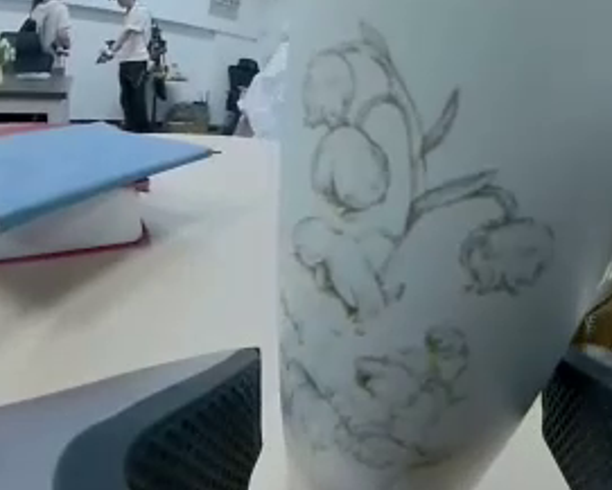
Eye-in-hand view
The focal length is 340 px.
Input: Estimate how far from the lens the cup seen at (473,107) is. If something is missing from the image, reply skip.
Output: About 3.3 centimetres.
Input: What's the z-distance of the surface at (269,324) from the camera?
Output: Around 21.6 centimetres.
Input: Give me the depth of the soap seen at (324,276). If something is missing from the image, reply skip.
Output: skip
